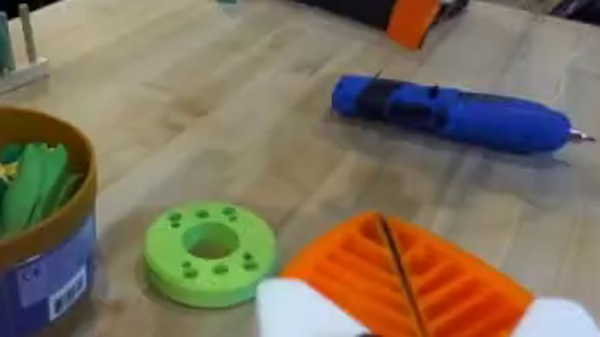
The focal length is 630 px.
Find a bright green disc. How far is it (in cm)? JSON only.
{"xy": [210, 245], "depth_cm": 42.8}
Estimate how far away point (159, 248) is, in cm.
40.5
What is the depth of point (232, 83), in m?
0.648
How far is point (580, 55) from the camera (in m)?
0.759
